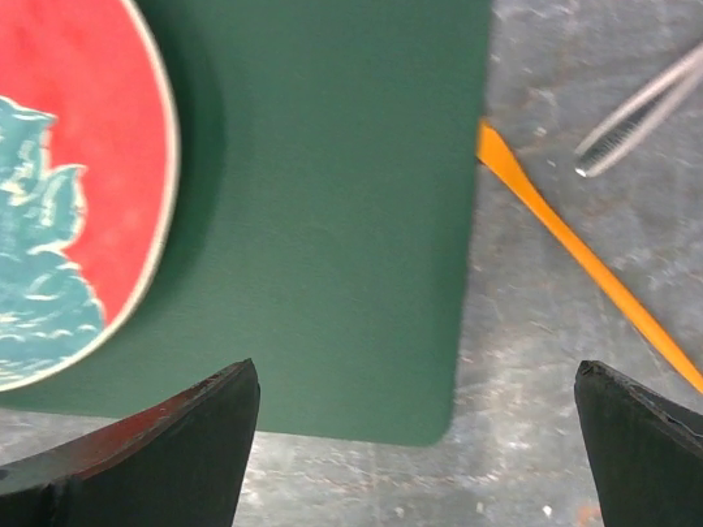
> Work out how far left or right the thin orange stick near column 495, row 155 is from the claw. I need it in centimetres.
3.4 centimetres right.
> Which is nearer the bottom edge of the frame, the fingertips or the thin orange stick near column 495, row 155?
The fingertips.
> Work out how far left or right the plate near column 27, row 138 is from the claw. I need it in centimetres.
17.1 centimetres left.
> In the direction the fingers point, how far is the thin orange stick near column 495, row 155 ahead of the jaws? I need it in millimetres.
127 millimetres.
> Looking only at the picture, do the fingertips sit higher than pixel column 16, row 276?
No.
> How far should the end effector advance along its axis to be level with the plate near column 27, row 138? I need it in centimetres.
13.1 centimetres.
